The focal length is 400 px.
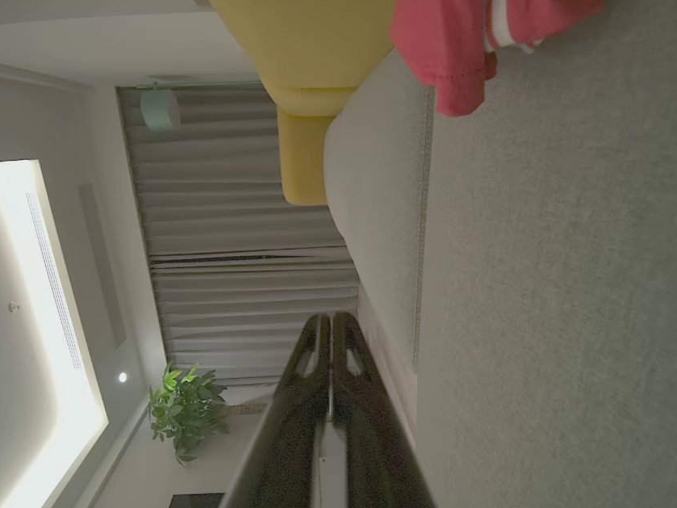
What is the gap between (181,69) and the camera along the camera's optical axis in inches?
109.77

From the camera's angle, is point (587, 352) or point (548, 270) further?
point (548, 270)

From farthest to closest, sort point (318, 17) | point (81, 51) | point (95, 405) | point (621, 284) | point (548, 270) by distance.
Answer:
point (95, 405)
point (81, 51)
point (318, 17)
point (548, 270)
point (621, 284)

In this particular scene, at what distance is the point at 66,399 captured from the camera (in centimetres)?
302.9

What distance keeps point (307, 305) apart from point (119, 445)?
7.044ft

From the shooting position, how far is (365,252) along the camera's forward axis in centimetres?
86.4

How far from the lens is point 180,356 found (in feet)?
13.551

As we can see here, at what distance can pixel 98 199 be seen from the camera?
3.534 meters

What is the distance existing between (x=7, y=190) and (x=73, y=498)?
2.269 metres

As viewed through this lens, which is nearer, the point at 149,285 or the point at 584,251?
the point at 584,251

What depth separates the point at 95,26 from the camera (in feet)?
5.632

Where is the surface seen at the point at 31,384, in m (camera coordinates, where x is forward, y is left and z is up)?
(2.708, 2.241, -0.948)

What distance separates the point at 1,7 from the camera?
155.6 cm

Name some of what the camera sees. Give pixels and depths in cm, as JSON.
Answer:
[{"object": "potted plant", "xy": [183, 410], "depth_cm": 324.0}]

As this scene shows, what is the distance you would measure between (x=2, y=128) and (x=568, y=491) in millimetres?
3304

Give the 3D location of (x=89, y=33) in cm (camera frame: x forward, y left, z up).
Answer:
(180.8, 111.3, 98.7)

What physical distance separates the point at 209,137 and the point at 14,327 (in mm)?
2135

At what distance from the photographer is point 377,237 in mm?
734
